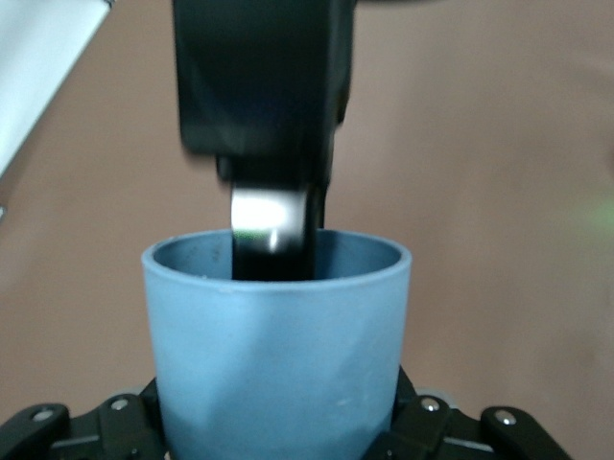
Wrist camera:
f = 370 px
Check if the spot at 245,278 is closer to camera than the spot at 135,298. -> yep
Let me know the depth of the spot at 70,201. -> 58.1 cm
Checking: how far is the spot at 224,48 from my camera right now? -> 9.5 cm
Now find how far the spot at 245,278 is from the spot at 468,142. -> 59.9 cm
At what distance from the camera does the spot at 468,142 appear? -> 62.0 cm
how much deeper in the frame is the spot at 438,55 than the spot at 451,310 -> 9.0 cm
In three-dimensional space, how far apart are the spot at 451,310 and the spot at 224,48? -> 54.9 cm
